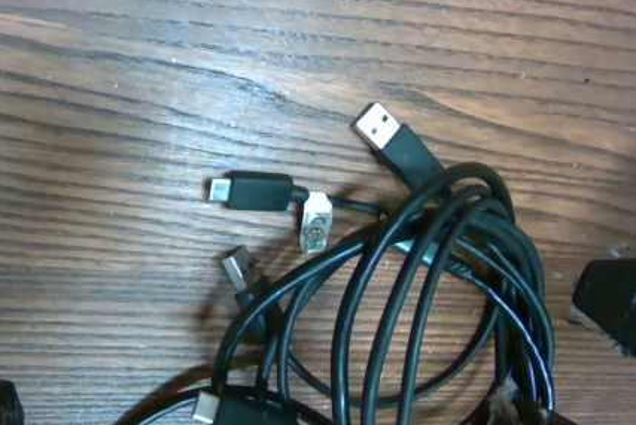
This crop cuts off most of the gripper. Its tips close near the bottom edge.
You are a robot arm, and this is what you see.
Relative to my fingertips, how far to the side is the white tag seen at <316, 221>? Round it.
Approximately 0.02 m right.

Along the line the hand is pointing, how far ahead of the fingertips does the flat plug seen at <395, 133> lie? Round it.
0.10 m from the fingertips.

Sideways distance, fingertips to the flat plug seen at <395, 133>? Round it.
0.05 m right.

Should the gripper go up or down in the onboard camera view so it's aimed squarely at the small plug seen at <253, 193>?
Should be up.

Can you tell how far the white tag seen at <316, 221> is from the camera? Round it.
0.17 m, roughly.

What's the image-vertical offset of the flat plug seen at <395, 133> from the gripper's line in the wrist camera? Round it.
Go 0.03 m up.

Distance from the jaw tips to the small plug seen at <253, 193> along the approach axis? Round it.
0.08 m more.

